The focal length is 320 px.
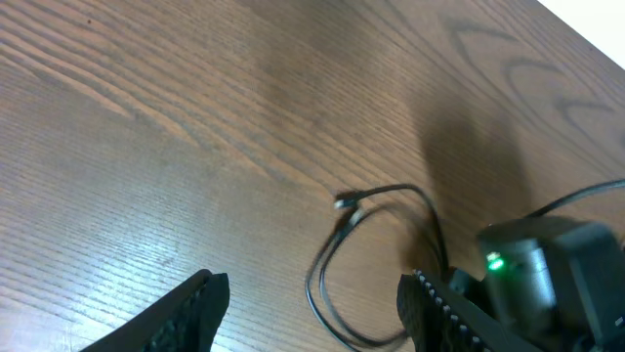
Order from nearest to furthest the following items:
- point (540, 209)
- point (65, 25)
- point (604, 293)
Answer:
point (604, 293) → point (65, 25) → point (540, 209)

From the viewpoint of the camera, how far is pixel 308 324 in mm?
333

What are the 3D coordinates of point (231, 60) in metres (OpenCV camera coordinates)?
(-0.080, -0.111, 0.303)

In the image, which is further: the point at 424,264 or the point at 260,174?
the point at 424,264

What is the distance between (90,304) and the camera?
0.274 meters

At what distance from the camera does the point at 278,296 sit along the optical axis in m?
0.323

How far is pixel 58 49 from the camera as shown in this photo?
0.262m

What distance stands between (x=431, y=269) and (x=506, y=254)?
0.658 feet

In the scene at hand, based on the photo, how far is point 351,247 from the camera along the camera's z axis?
0.345m

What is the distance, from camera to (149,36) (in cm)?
28.2

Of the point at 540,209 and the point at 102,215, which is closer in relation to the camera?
the point at 102,215

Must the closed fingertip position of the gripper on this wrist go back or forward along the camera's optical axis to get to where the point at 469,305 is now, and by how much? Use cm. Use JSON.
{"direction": "back", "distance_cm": 2.2}

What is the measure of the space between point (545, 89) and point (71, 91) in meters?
0.540

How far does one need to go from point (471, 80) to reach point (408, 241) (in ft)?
0.687

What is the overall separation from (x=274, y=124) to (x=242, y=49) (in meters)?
0.078

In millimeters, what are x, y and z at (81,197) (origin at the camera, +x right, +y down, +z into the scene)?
(-201, 18, 270)

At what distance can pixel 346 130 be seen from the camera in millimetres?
339

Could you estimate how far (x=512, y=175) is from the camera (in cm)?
40.9

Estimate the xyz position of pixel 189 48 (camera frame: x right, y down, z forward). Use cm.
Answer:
(-11.6, -11.8, 29.2)

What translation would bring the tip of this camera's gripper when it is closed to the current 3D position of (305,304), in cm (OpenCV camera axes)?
(-0.9, 10.0, 23.6)

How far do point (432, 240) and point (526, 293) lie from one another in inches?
7.68

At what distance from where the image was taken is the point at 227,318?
1.012ft

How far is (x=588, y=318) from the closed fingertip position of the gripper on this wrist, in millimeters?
155

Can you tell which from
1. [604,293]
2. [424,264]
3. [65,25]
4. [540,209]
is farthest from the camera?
[540,209]

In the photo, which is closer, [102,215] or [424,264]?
[102,215]

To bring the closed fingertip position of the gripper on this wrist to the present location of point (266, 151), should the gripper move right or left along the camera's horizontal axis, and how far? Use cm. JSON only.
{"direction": "left", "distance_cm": 4.7}

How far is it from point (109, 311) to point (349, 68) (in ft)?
1.070
